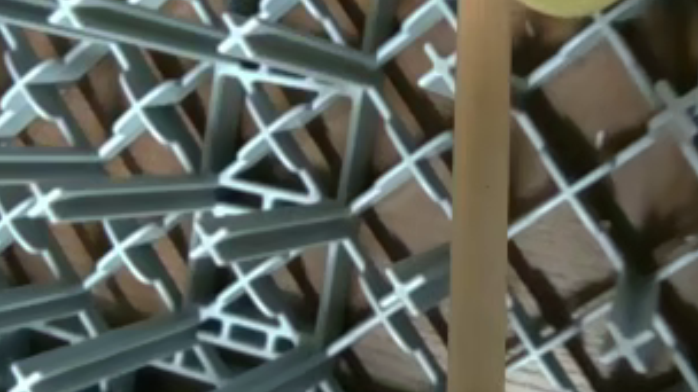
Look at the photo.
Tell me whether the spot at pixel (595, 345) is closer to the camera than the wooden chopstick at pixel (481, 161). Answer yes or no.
no
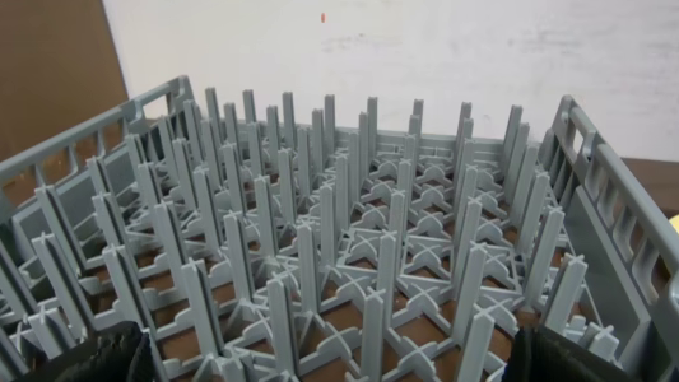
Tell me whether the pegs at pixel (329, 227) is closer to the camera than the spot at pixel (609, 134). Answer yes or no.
yes
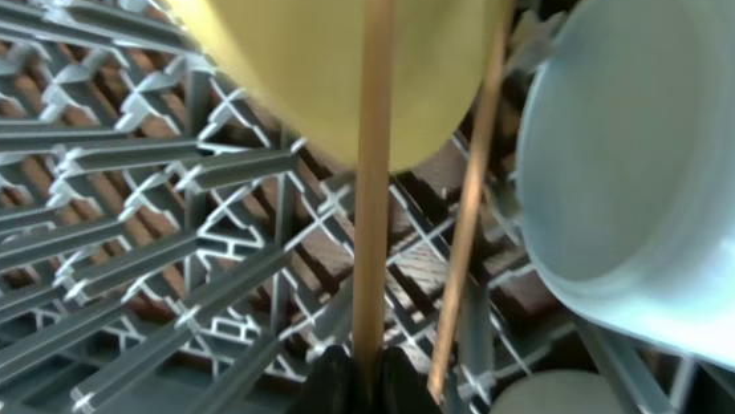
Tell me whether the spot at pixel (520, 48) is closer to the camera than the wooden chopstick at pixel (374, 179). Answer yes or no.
no
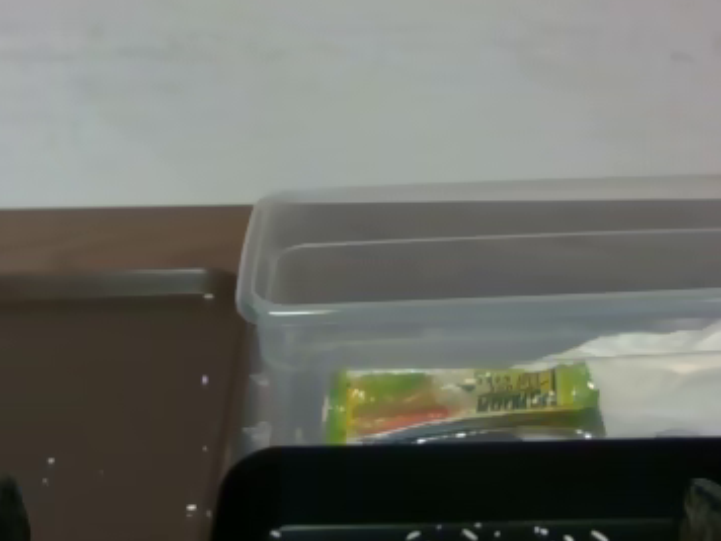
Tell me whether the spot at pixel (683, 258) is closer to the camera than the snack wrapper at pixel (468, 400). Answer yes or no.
no
